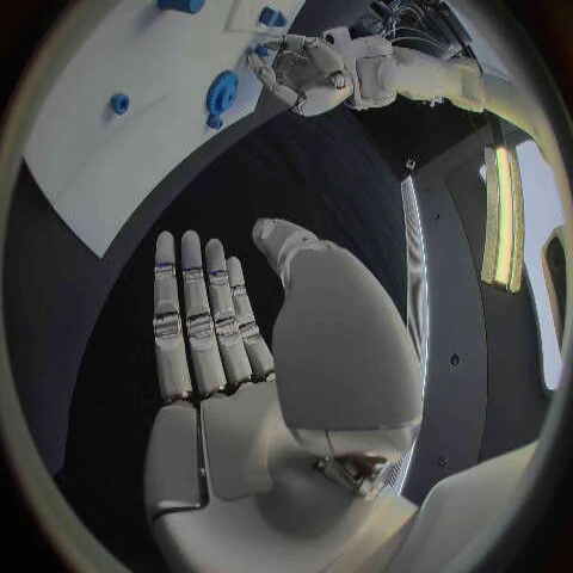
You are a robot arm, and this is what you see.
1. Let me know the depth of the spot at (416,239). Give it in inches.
68.6
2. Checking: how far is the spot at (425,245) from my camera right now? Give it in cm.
158.9
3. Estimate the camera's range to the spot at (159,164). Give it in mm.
156
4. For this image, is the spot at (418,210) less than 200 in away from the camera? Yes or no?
Yes.
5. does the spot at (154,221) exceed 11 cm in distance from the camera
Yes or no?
Yes.
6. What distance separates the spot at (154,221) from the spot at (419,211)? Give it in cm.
283.6
